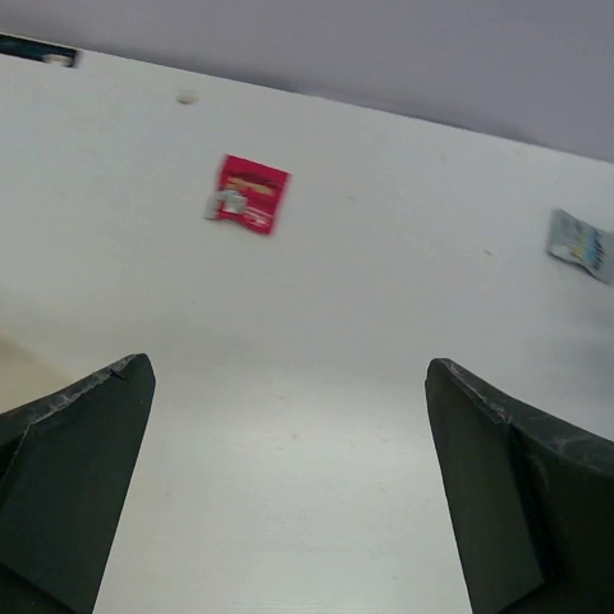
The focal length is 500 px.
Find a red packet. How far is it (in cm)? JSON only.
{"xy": [247, 198], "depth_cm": 64.1}
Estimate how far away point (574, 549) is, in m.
0.067
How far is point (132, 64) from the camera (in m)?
0.693
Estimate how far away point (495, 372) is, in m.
0.629
